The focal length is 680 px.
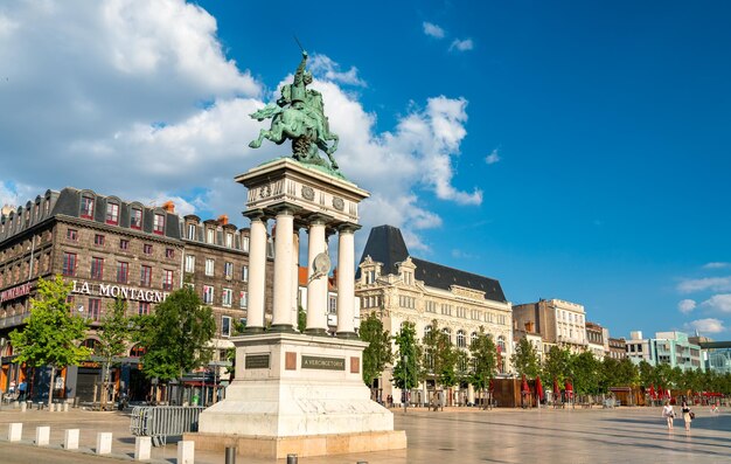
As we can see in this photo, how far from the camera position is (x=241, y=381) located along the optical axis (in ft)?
74.0

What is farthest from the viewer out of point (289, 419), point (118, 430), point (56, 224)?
point (56, 224)

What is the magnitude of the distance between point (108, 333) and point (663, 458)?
46.2 m

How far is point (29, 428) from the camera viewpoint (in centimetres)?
3294

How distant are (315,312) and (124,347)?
126ft

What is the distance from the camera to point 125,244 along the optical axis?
6838 centimetres

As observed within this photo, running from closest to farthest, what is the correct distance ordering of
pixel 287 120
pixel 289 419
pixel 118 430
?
pixel 289 419 → pixel 287 120 → pixel 118 430

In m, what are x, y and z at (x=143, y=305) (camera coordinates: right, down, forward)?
(-22.57, 7.46, 68.62)

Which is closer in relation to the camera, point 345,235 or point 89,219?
point 345,235

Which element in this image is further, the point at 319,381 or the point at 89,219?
the point at 89,219

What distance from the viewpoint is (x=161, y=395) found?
68375mm

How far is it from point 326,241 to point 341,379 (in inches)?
239

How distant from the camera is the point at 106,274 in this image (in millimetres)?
66188

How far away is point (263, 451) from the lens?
1967 cm

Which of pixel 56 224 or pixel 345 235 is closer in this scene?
pixel 345 235

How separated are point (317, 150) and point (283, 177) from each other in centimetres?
306

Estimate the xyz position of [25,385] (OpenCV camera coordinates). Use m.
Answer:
(-29.27, 13.15, 58.16)

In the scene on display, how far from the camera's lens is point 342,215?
1003 inches

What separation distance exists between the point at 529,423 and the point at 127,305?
4020cm

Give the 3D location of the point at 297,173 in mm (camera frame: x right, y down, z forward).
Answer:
(-2397, -2049, 23734)

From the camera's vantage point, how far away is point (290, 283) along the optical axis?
23031mm

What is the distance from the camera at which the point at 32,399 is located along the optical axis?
61500 millimetres

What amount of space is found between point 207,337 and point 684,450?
36.5 metres
